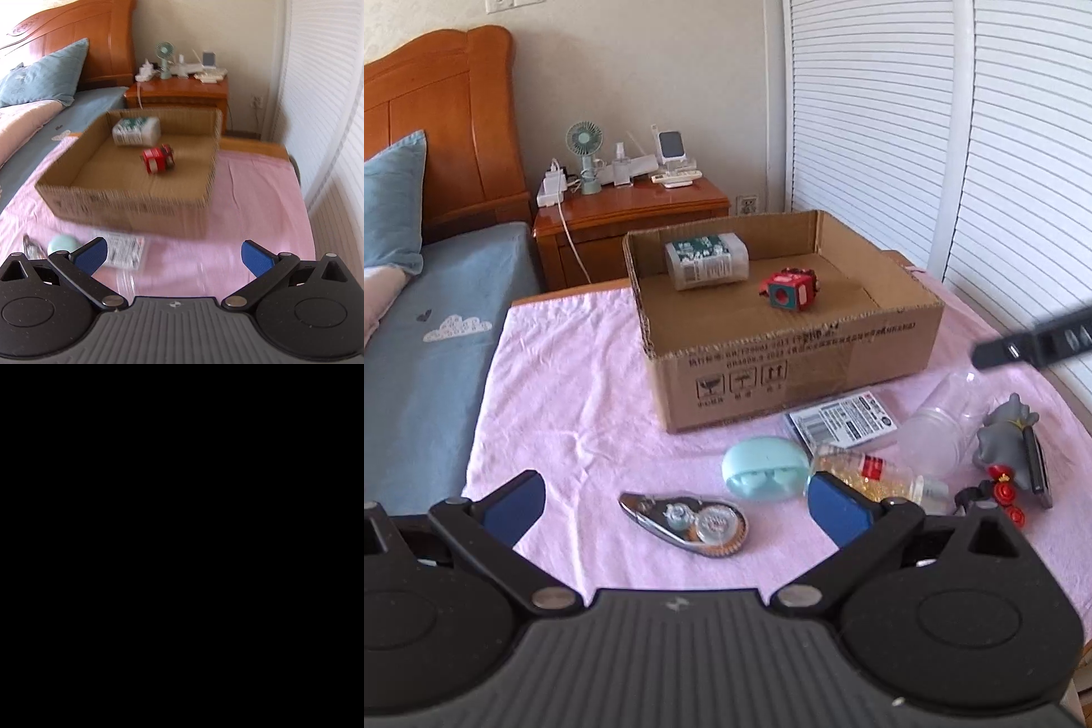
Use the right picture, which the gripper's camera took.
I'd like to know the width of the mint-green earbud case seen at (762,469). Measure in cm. Probably around 6.0 cm.
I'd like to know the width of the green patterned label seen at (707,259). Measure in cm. Probably around 5.9 cm.
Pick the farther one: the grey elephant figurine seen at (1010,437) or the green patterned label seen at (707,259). I'd go with the green patterned label.
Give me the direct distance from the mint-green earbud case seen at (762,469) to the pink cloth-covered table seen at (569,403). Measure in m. 0.178 m or so.
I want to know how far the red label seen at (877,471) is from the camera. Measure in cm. About 22.4 cm.
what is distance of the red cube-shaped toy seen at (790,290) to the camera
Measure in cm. 38.2 cm.
